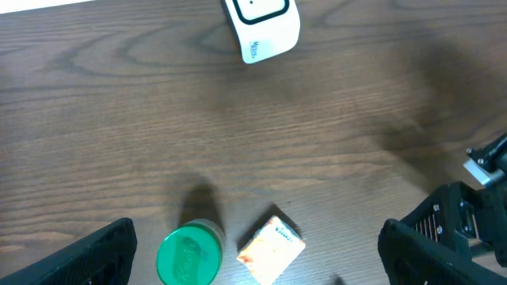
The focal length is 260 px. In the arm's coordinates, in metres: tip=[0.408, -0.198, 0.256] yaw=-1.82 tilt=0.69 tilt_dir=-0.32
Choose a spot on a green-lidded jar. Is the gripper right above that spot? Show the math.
Green-lidded jar: pixel (191, 249)
Where the gripper would land: (242, 210)
Error right in the image ≈ -0.052 m
Error up in the image ≈ -0.037 m
Image right, in the arm's axes = (cos(yaw), sin(yaw)) = (cos(-1.82), sin(-1.82)) = (-0.247, -0.969)
Image up, in the arm's axes = (-sin(yaw), cos(yaw)) = (0.969, -0.247)
Move = error right × image right + error up × image up = -0.052 × (-0.247, -0.969) + (-0.037) × (0.969, -0.247) = (-0.023, 0.060) m
Target = tip + move = (0.408, -0.198) + (-0.023, 0.060) = (0.385, -0.138) m
Length of the move = √((-0.023)² + 0.060²) = 0.064 m
Lined up (within 0.02 m)? 0.064 ≥ 0.02, so no
